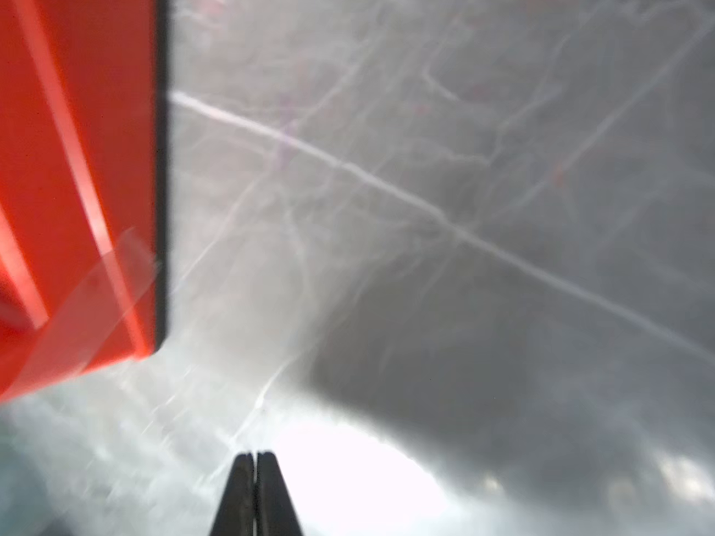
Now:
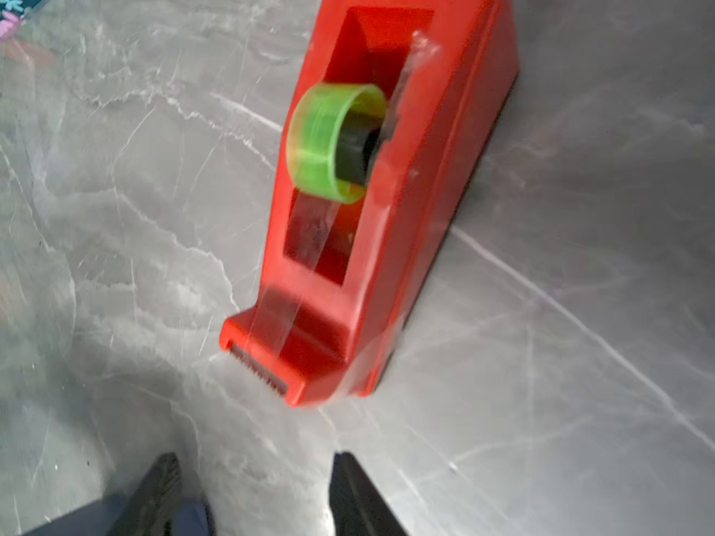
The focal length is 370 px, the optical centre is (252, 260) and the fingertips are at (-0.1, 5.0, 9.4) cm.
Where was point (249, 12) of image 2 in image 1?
out of view
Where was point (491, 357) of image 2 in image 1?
[256, 246]
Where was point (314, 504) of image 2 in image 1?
[158, 505]
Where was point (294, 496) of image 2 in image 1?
[139, 502]
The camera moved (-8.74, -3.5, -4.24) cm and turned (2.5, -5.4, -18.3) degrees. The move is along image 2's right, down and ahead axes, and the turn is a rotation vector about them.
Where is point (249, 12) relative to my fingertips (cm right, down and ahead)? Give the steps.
Same point in image 1: out of view, so can't triangulate
Depth by eye ≈ 24.5 cm
Right of the camera ≈ -0.3 cm
Down from the camera ≈ -15.5 cm
Offset = (right, down, depth) - fingertips = (-0.3, -15.5, 24.5) - (-0.1, 5.0, 9.4) = (-0.2, -20.5, 15.1) cm
Would the fingertips close on that exact spot? no
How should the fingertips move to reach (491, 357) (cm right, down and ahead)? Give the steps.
Same point in image 1: (256, 246)
Lens distortion: small
Without the rotation = (256, 246) rotated by (-2.5, 5.4, 18.3) degrees = (292, 269)
Disparity in x = 292 - 491 = -199 px
Pixels from centre = 292 - 252 = 40 px
Depth = (focal length * move right - pixels from centre * move ahead) / disparity = (370 * (-8.74) - 40 * (-4.24)) / (-199) = (-3233.8 - (-169.6)) / (-199) = -3064.2 / (-199) = 15.4 cm
Right of the camera ≈ 9.9 cm
Down from the camera ≈ 3.8 cm
Offset = (right, down, depth) - fingertips = (9.9, 3.8, 15.4) - (-0.1, 5.0, 9.4) = (10.0, -1.2, 6.0) cm
Would the fingertips close on that exact spot? no
